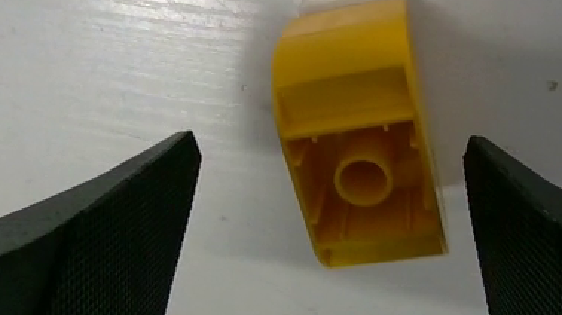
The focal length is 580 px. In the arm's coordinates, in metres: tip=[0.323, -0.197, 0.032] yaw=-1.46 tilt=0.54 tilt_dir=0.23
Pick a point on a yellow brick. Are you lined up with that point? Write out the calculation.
Yellow brick: at (354, 141)
Where the gripper would land: (328, 145)
Offset right in the image ≈ 0.008 m
Offset up in the image ≈ 0.005 m
Image right, in the arm's axes = (cos(yaw), sin(yaw)) = (cos(-1.46), sin(-1.46)) = (0.111, -0.994)
Image up, in the arm's axes = (-sin(yaw), cos(yaw)) = (0.994, 0.111)
Move = offset right * image right + offset up * image up = 0.008 * (0.111, -0.994) + 0.005 * (0.994, 0.111) = (0.006, -0.007) m
New position = tip + move = (0.323, -0.197) + (0.006, -0.007) = (0.329, -0.204) m
Length of the move = sqrt(0.006^2 + (-0.007)^2) = 0.009 m
Lined up (within 0.02 m)? 0.009 < 0.02, so yes
